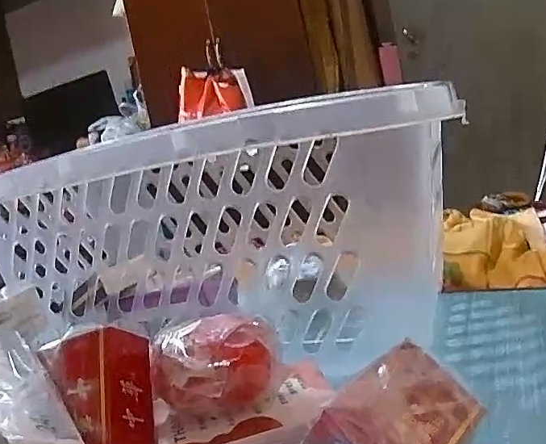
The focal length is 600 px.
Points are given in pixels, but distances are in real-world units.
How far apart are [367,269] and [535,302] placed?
12.7 centimetres

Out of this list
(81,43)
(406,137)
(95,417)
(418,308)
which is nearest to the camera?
(95,417)

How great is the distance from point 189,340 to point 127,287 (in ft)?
0.345

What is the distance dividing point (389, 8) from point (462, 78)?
17.76 inches

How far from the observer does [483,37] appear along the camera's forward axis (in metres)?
2.512

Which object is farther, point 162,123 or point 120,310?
point 162,123

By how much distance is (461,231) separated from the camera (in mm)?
1137

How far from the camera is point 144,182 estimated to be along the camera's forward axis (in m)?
0.276

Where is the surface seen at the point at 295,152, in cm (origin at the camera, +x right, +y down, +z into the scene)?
(0.9, -2.9, 25.2)

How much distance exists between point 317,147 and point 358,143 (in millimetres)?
17

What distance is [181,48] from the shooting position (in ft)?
8.471

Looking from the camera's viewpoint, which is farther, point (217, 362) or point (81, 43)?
point (81, 43)

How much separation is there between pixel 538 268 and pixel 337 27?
195.0cm

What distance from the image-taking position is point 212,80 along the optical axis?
2513 mm

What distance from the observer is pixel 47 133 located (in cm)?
317.9

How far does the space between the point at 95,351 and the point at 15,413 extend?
38mm

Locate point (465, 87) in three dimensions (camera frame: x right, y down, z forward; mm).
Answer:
(859, -632, 2587)

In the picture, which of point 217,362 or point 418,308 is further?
point 418,308

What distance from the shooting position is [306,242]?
269 mm

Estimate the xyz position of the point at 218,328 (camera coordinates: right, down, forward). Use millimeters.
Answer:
(-20, 38, 216)

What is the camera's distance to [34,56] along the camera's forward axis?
3318mm

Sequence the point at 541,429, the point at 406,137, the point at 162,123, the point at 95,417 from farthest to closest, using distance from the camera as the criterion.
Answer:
the point at 162,123 > the point at 406,137 > the point at 541,429 > the point at 95,417

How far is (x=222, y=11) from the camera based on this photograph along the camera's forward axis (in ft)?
8.166
